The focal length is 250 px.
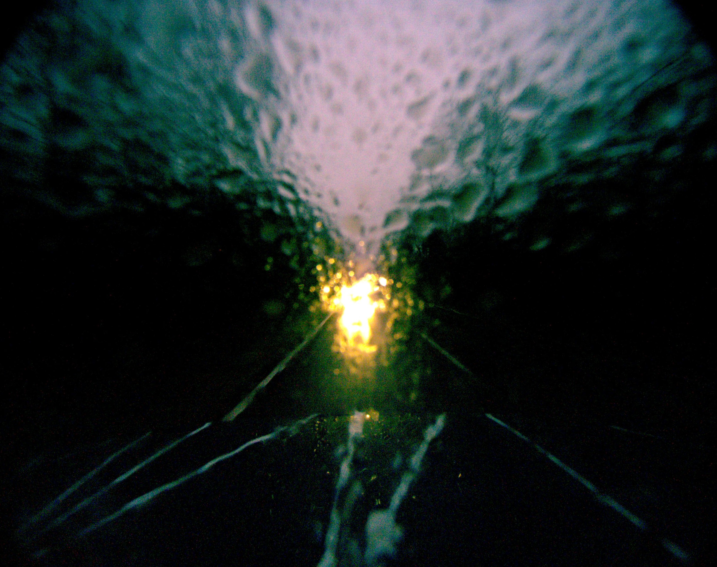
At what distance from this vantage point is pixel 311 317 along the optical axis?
13973 mm

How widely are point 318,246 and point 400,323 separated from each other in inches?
2065

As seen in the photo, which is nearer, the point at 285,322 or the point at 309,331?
the point at 309,331

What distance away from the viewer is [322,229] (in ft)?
195

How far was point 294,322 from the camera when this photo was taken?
478 inches

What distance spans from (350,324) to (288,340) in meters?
3.09

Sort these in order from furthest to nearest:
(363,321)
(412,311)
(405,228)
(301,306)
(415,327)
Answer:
(405,228) → (301,306) → (412,311) → (363,321) → (415,327)

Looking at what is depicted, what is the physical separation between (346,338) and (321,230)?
5701 centimetres

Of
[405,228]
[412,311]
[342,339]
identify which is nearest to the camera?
[342,339]

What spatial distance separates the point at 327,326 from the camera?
10056mm

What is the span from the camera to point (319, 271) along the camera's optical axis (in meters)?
54.0

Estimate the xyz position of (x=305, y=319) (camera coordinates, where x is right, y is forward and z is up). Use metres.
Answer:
(-2.85, 13.27, -1.73)

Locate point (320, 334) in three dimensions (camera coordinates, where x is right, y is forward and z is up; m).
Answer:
(-1.35, 8.64, -1.63)

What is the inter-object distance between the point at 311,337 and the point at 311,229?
48.9 meters

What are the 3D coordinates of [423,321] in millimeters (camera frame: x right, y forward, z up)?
(2695, 10679, -1500)

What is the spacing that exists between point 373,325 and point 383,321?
0.96m

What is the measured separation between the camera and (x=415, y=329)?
8.84m

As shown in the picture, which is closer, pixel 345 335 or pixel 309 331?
pixel 345 335

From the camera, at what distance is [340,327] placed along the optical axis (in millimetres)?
9723

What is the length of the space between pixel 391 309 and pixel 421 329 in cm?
656

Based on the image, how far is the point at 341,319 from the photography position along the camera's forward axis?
1210 cm

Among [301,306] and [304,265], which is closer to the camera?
[301,306]

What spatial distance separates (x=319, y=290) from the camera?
50.3 m
